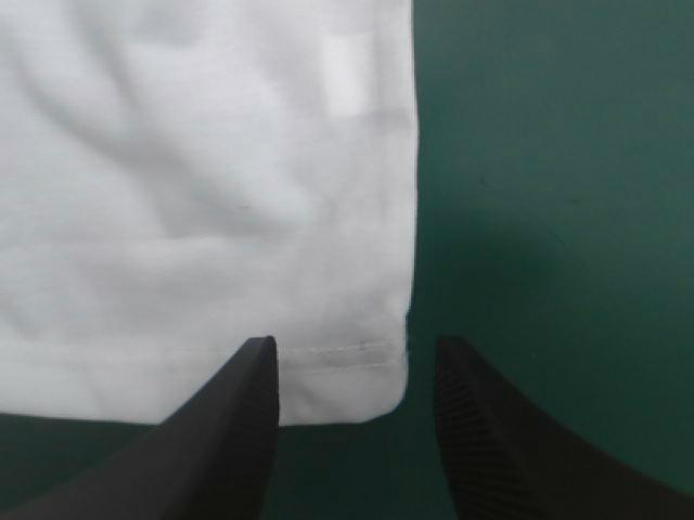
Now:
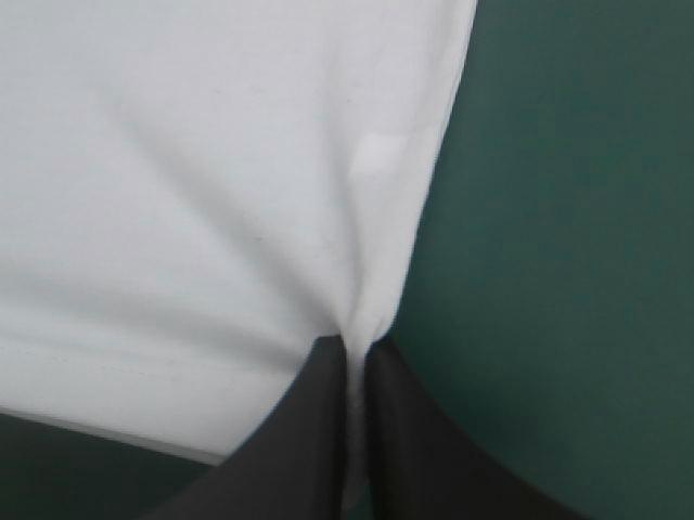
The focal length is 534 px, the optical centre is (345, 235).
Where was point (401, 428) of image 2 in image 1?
on the gripper
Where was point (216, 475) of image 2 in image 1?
on the gripper
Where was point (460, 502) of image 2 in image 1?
on the gripper
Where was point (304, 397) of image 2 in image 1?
on the gripper
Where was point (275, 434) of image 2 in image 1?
on the gripper
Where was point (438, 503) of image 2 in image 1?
on the gripper
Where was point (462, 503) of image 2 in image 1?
on the gripper
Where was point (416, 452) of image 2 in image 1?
on the gripper
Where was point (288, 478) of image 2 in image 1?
on the gripper
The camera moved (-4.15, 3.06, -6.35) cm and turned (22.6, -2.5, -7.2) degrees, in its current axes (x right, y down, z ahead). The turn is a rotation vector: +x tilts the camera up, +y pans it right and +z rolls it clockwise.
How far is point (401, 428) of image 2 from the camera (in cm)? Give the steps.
Same point in image 1: it moves with the camera, so can't triangulate
Depth by eye ≈ 8.1 cm
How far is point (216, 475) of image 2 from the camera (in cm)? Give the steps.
Same point in image 1: it moves with the camera, so can't triangulate
Depth by eye ≈ 6.8 cm
